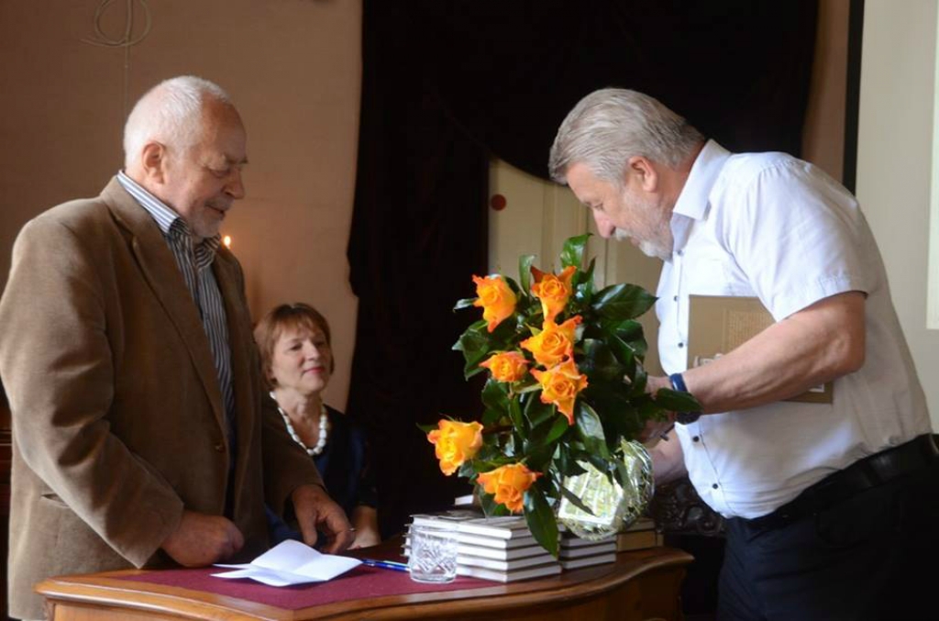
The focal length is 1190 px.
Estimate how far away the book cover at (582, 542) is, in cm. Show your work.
Edges: (561, 541), (616, 541)
Real size: about 10.3 cm
Size in pixels = 616 - 561 = 55 px
Distance from the camera = focal length * real size / size in pixels = 1190 * 10.3 / 55 = 222.9 cm
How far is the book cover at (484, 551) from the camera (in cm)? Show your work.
Edges: (405, 550), (547, 553)
Real size: about 24.9 cm
Size in pixels = sqrt((547 - 405)^2 + (553 - 550)^2) = 142 px
Distance from the camera = focal length * real size / size in pixels = 1190 * 24.9 / 142 = 208.7 cm
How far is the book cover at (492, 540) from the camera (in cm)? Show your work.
Edges: (457, 541), (536, 542)
Real size: about 13.7 cm
Size in pixels = sqrt((536 - 457)^2 + (542 - 541)^2) = 79 px
Distance from the camera = focal length * real size / size in pixels = 1190 * 13.7 / 79 = 206.4 cm
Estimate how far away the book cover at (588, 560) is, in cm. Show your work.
Edges: (561, 565), (616, 557)
Real size: about 10.5 cm
Size in pixels = sqrt((616 - 561)^2 + (565 - 557)^2) = 56 px
Distance from the camera = focal length * real size / size in pixels = 1190 * 10.5 / 56 = 223.1 cm
